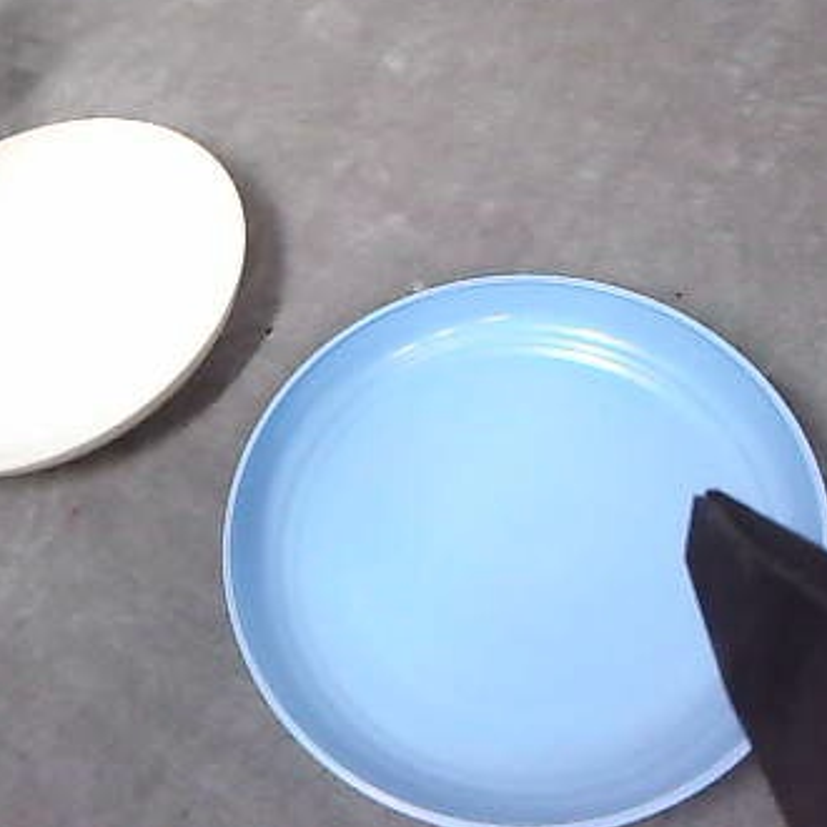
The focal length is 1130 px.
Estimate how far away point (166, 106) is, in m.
0.598
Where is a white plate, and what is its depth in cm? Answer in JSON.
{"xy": [66, 294], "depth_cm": 52.3}
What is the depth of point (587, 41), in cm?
54.3
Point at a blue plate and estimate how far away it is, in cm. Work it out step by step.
Position in the image: (467, 625)
Edge pixels: (408, 814), (622, 292)
Span in the image = √((622 − 408)² + (814 − 292)²) = 564 px
Physical span ≈ 19.6 cm
Depth = focal length × physical span / span in the image = 1130 × 19.6 / 564 = 39.3 cm
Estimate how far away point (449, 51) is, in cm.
56.5
